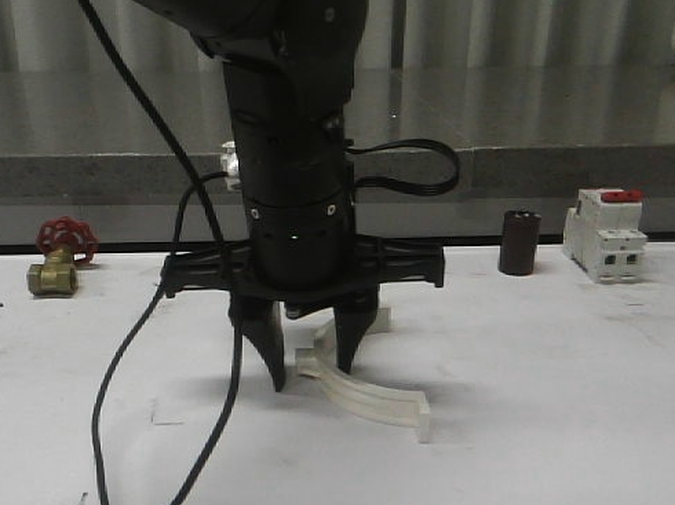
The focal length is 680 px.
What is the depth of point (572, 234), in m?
0.610
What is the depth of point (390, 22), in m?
1.184
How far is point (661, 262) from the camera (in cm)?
62.4
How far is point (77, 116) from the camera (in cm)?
126.4
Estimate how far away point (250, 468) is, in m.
0.365
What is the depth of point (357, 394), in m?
0.402
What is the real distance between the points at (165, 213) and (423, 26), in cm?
76.1
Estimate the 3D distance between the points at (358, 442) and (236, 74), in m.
0.208
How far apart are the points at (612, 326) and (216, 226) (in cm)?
36.2
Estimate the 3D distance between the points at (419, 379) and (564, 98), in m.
1.073
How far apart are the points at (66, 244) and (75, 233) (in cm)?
1.2
